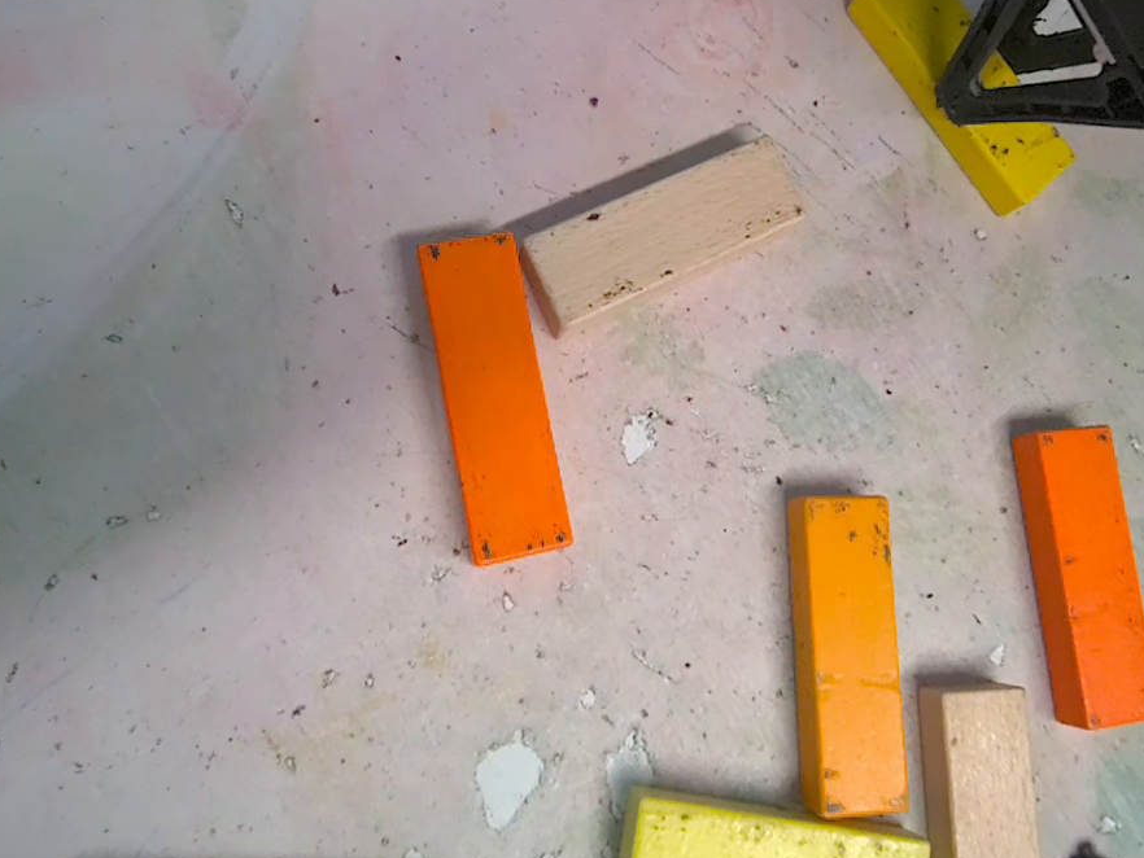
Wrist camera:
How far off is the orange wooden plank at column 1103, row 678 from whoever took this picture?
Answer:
27.5 centimetres.
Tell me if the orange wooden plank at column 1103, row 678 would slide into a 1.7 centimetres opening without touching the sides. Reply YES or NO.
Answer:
NO.
